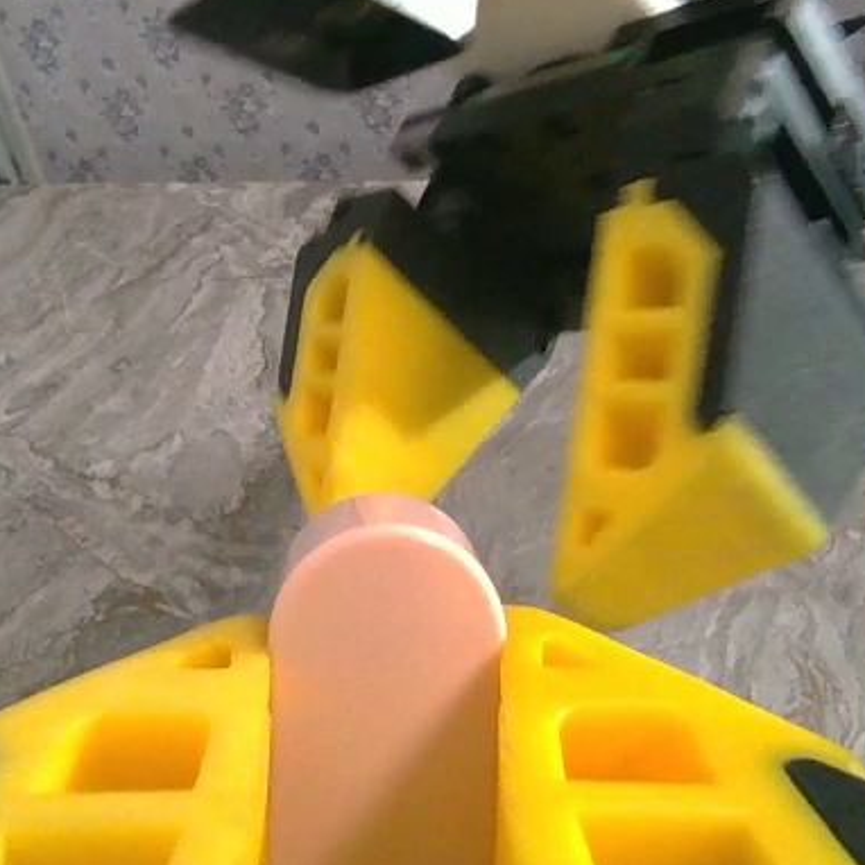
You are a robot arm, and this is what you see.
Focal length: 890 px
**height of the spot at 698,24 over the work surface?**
~25.5 cm

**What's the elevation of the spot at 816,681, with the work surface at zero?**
~0.0 cm

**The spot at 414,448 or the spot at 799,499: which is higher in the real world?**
the spot at 799,499

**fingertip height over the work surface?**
~22.5 cm

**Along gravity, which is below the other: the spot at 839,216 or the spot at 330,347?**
the spot at 330,347

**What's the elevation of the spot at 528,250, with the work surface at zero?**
~20.1 cm

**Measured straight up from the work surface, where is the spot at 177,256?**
~0.0 cm

